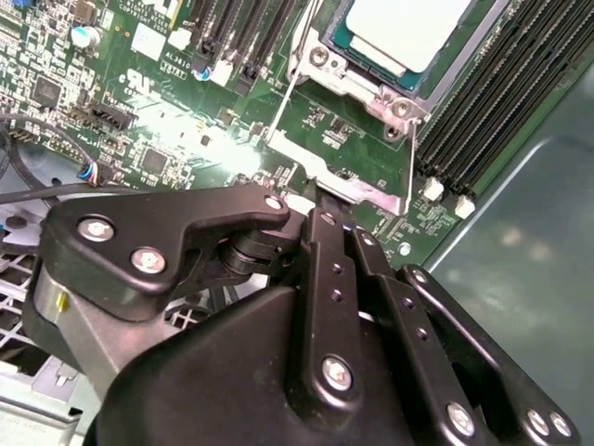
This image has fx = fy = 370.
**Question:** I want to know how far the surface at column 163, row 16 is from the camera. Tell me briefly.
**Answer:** About 16.4 cm from the camera.

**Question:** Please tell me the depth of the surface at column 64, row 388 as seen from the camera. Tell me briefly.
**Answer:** About 16.1 cm from the camera.

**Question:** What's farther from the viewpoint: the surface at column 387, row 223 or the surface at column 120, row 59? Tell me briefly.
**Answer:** The more distant is the surface at column 387, row 223.

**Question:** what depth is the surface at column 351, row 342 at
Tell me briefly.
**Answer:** About 7.1 cm.

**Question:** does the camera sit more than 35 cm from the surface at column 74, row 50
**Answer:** nope

